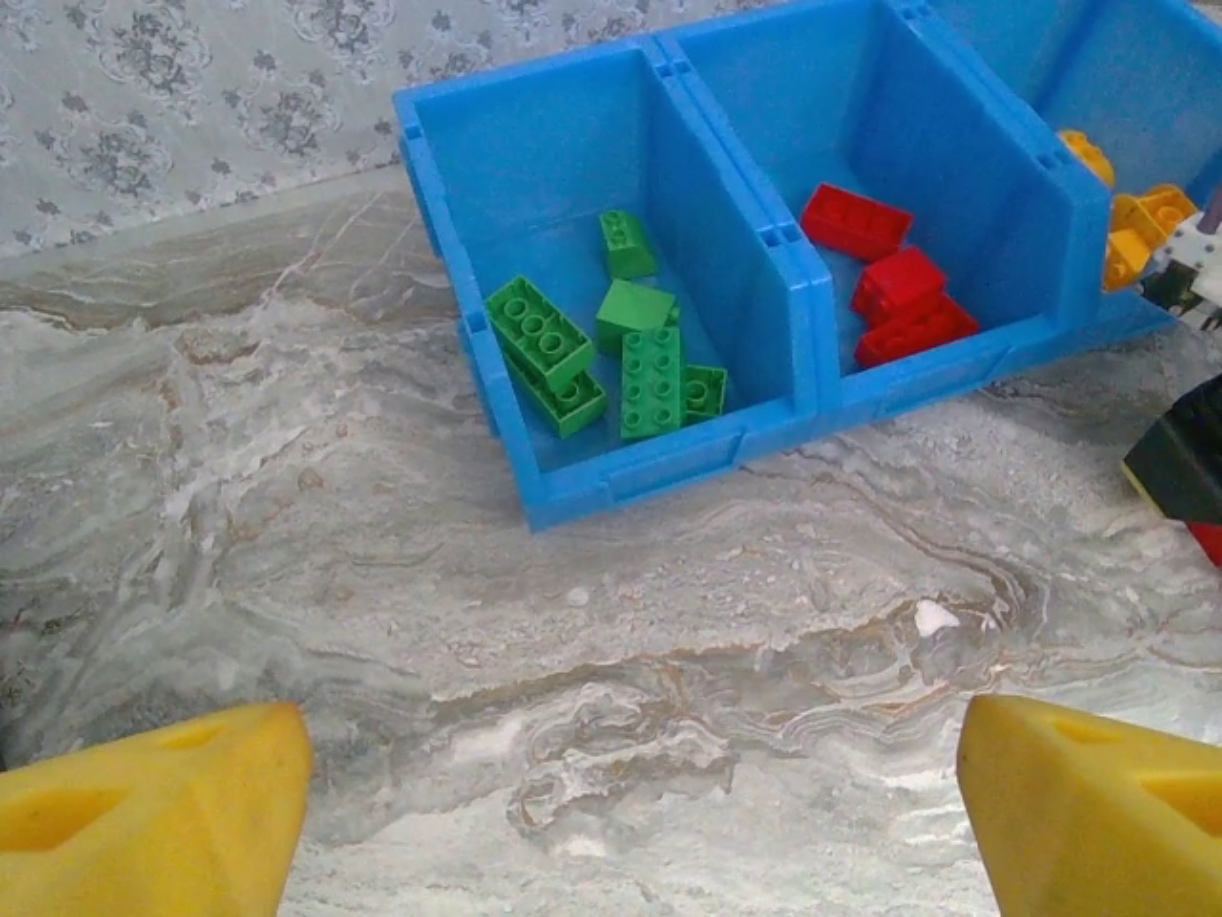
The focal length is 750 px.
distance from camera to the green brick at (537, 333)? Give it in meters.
0.408m
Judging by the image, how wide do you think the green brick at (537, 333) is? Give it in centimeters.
3.6cm
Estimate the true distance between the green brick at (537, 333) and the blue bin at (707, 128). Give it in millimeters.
138mm
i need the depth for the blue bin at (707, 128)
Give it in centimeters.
38.7cm
